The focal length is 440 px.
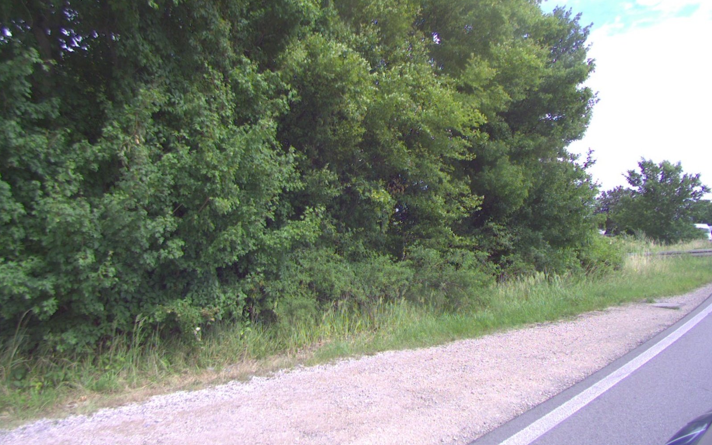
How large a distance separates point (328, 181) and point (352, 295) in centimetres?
216

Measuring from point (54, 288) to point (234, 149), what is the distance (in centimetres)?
251

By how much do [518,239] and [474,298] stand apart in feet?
16.7

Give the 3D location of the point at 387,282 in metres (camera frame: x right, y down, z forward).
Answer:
(0.60, 1.12, 8.69)

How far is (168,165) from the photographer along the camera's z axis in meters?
5.36

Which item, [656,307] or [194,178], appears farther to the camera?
[656,307]

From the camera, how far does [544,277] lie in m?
13.1

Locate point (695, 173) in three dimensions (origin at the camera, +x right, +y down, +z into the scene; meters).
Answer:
(26.49, -3.70, 36.83)

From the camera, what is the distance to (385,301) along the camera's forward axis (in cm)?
919

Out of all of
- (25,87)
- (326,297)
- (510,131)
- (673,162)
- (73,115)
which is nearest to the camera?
(25,87)

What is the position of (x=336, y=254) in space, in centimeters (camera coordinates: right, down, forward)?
(-42, 64, 918)

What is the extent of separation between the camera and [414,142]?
1119 cm

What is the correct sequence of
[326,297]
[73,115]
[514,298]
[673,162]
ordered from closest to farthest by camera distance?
[73,115], [326,297], [514,298], [673,162]

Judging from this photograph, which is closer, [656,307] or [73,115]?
[73,115]

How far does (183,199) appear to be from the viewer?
228 inches

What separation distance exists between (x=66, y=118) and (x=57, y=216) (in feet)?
8.03

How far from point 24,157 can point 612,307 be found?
35.0 feet

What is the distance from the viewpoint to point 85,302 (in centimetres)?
497

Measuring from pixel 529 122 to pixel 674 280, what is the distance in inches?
248

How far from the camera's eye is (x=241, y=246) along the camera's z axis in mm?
6307

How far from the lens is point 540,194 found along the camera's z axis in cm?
1335

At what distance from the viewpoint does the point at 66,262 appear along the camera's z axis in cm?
459

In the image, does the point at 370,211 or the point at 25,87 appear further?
the point at 370,211
